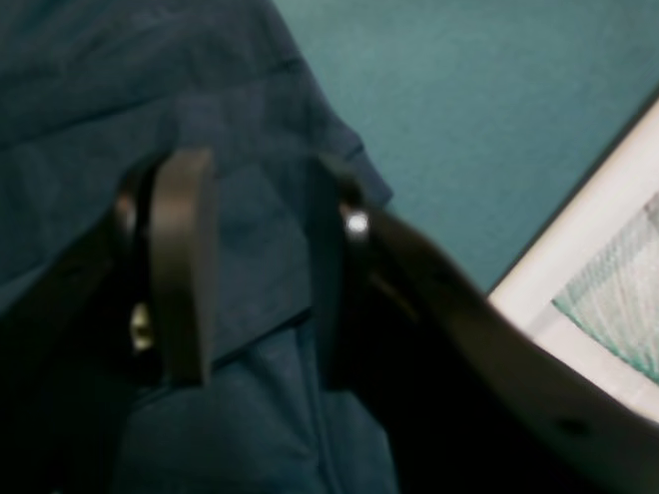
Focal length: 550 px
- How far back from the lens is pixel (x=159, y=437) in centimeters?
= 20.4
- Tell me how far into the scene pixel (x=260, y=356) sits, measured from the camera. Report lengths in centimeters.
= 20.7
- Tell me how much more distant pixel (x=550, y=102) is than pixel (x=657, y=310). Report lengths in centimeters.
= 2.9
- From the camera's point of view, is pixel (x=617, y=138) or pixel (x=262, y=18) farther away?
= pixel (x=262, y=18)
